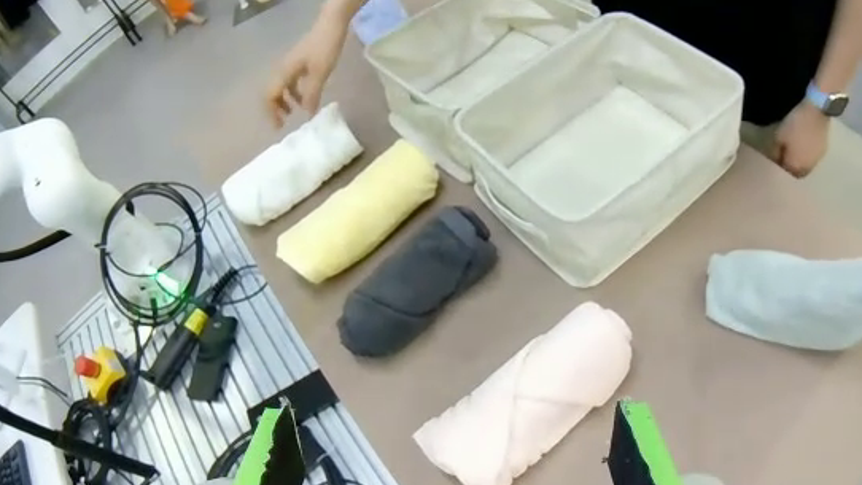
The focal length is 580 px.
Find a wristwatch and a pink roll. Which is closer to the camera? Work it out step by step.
Wristwatch: at (830, 104), depth ≈ 63.9 cm
Pink roll: at (484, 441), depth ≈ 50.6 cm
Compare the depths: 50.6 < 63.9
Answer: pink roll
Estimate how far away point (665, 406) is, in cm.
55.0
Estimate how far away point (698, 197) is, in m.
0.67
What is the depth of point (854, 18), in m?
0.54
